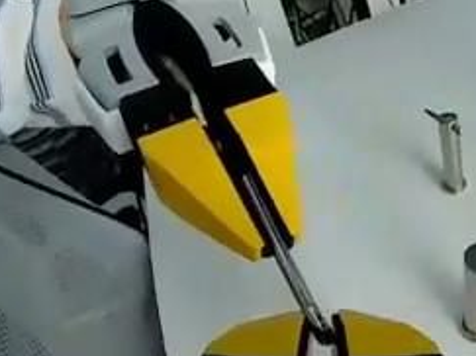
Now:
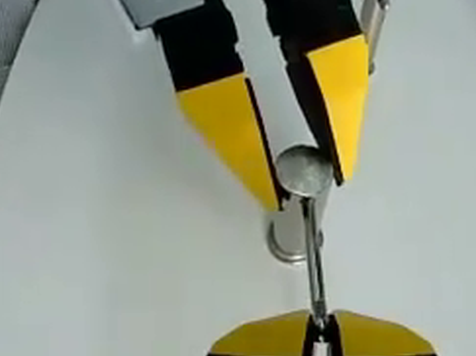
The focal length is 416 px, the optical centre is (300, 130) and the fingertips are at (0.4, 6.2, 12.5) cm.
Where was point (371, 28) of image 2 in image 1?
[452, 150]
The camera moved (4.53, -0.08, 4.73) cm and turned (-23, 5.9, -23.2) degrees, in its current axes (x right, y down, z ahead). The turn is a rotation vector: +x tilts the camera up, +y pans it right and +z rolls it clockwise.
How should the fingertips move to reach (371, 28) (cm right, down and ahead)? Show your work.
Same point in image 1: (452, 150)
Lens distortion: too large to triangulate
Depth by eye ≈ 22.4 cm
Right of the camera ≈ 3.9 cm
Down from the camera ≈ -5.7 cm
From the fingertips = (right, down, depth) − fingertips = (3.9, -5.7, 22.4) − (0.4, 6.2, 12.5) = (3.5, -11.9, 9.9) cm
Between the fingers? no
